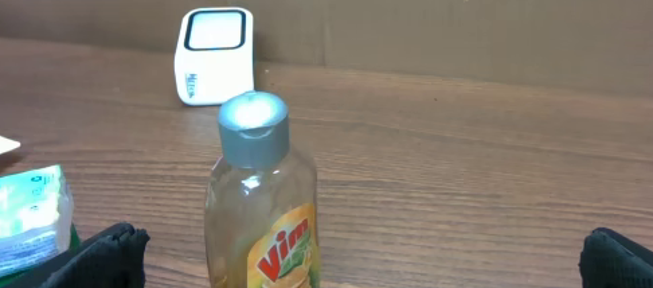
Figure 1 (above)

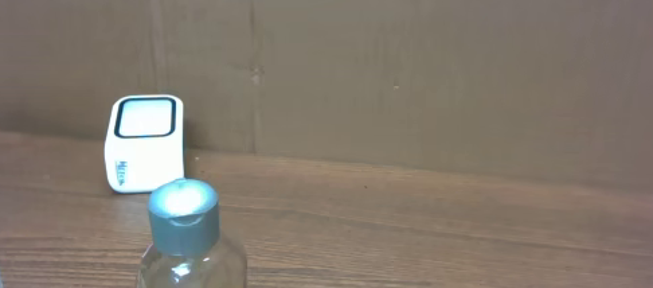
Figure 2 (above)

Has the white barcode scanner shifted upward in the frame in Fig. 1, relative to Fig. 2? yes
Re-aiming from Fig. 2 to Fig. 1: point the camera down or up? down
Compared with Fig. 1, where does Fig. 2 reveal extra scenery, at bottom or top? top
